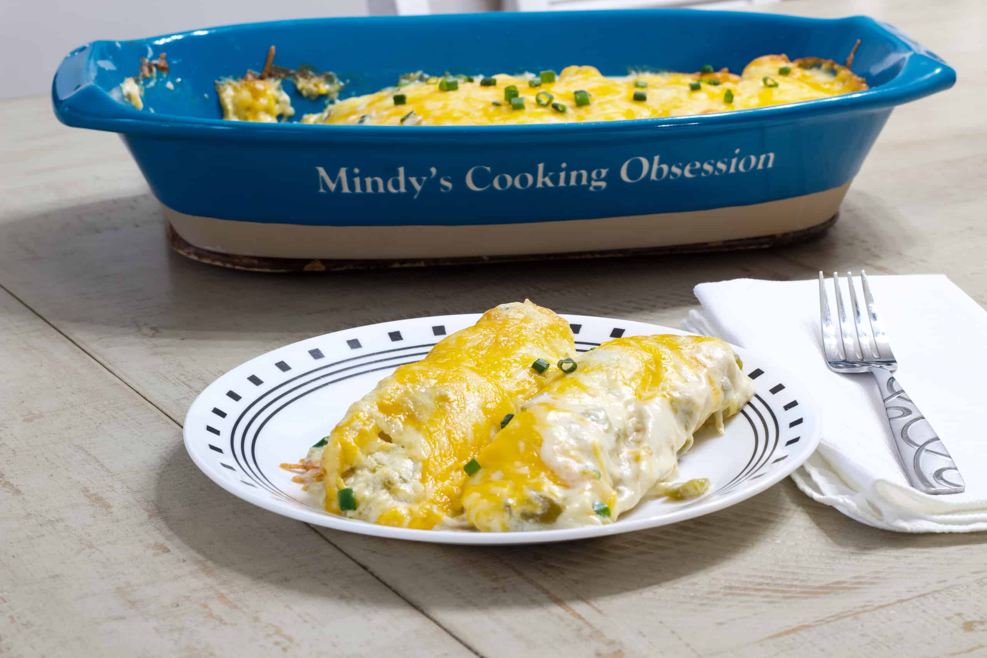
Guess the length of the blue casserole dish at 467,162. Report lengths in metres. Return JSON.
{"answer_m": 0.400}
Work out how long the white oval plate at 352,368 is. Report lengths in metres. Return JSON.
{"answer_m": 0.216}
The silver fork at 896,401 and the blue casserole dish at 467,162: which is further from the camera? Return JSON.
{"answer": "blue casserole dish"}
